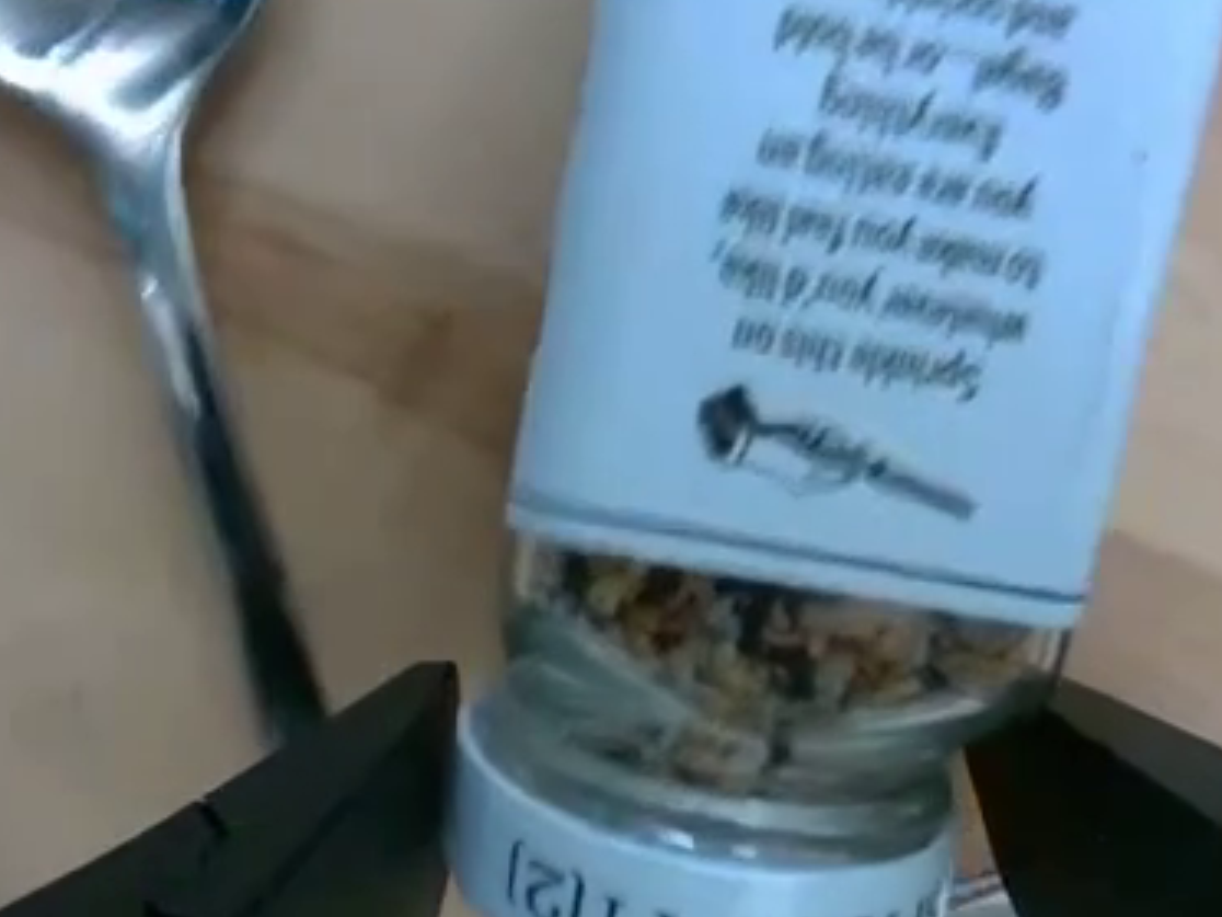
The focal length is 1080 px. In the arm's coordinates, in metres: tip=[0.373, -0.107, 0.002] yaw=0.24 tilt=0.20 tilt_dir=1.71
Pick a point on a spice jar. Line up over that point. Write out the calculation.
Spice jar: at (855, 343)
Going straight down, the gripper lands at: (741, 720)
Error right in the picture ≈ 0.003 m
Error up in the picture ≈ 0.036 m
Picture right, in the arm's axes = (cos(yaw), sin(yaw)) = (cos(0.24), sin(0.24)) = (0.971, 0.238)
Picture up, in the arm's axes = (-sin(yaw), cos(yaw)) = (-0.238, 0.971)
Move = error right × picture right + error up × picture up = 0.003 × (0.971, 0.238) + 0.036 × (-0.238, 0.971) = (-0.006, 0.036) m
New position = tip + move = (0.373, -0.107) + (-0.006, 0.036) = (0.367, -0.071) m
Length of the move = √((-0.006)² + 0.036²) = 0.036 m
Lined up to begin with (within 0.02 m)? 0.036 ≥ 0.02, so no
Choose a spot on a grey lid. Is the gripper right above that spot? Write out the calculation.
Grey lid: at (707, 905)
Going straight down, the gripper lands at: (741, 720)
Error right in the picture ≈ -0.006 m
Error up in the picture ≈ -0.004 m
Picture right, in the arm's axes = (cos(yaw), sin(yaw)) = (cos(0.24), sin(0.24)) = (0.971, 0.238)
Picture up, in the arm's axes = (-sin(yaw), cos(yaw)) = (-0.238, 0.971)
Move = error right × picture right + error up × picture up = -0.006 × (0.971, 0.238) + (-0.004) × (-0.238, 0.971) = (-0.005, -0.005) m
New position = tip + move = (0.373, -0.107) + (-0.005, -0.005) = (0.368, -0.112) m
Length of the move = √((-0.005)² + (-0.005)²) = 0.007 m
Lined up (within 0.02 m)? 0.007 < 0.02, so yes
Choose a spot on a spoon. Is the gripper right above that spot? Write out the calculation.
Spoon: at (152, 149)
Going straight down, the gripper lands at: (741, 720)
Error right in the picture ≈ -0.057 m
Error up in the picture ≈ 0.055 m
Picture right, in the arm's axes = (cos(yaw), sin(yaw)) = (cos(0.24), sin(0.24)) = (0.971, 0.238)
Picture up, in the arm's axes = (-sin(yaw), cos(yaw)) = (-0.238, 0.971)
Move = error right × picture right + error up × picture up = -0.057 × (0.971, 0.238) + 0.055 × (-0.238, 0.971) = (-0.068, 0.040) m
New position = tip + move = (0.373, -0.107) + (-0.068, 0.040) = (0.305, -0.067) m
Length of the move = √((-0.068)² + 0.040²) = 0.079 m
Lined up (within 0.02 m)? 0.079 ≥ 0.02, so no
